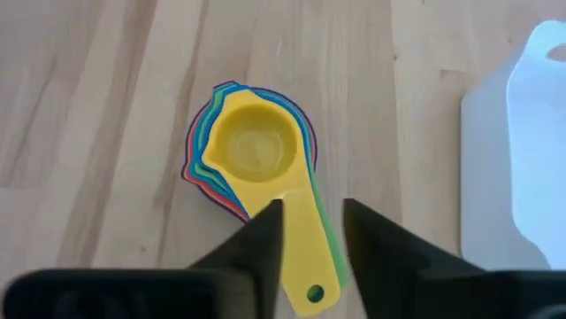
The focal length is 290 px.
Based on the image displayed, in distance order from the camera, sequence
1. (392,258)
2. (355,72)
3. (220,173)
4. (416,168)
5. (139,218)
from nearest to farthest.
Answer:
(392,258) < (220,173) < (139,218) < (416,168) < (355,72)

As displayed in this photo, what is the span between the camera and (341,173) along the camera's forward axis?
0.777 ft

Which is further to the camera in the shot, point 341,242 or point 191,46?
point 191,46

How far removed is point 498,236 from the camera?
194 mm

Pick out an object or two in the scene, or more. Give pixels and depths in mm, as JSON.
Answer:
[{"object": "yellow handle", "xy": [305, 258], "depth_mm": 151}, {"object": "measuring cups", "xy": [252, 151], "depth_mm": 173}]

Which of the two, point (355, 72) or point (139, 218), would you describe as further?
point (355, 72)

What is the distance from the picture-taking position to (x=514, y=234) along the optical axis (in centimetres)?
18.2

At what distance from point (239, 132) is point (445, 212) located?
18.2cm

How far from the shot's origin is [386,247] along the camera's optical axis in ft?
0.227

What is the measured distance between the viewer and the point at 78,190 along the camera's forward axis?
211 mm

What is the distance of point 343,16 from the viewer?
0.284 m

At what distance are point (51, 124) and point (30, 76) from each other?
1.87 inches

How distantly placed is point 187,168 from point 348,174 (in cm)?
13.1

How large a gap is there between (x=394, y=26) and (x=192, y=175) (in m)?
0.251

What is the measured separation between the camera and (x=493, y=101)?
22.4 centimetres

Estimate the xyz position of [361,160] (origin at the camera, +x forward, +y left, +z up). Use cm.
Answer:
(24.2, -6.5, 0.1)

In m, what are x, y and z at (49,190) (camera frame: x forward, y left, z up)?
(0.209, 0.172, -0.021)

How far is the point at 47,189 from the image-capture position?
20.9 cm
